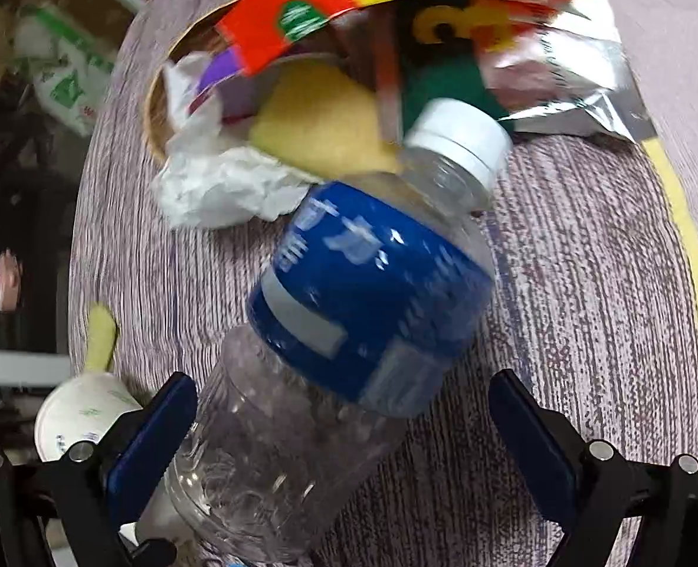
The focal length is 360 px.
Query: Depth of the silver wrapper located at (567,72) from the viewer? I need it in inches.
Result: Roughly 4.7 inches.
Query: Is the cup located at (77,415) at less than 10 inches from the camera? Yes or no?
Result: Yes.
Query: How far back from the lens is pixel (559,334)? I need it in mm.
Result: Roughly 115 millimetres.
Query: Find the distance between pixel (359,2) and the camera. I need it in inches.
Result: Roughly 3.2 inches.
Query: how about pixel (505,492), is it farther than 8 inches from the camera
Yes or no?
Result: No.
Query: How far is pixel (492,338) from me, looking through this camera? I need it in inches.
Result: Roughly 4.9 inches.
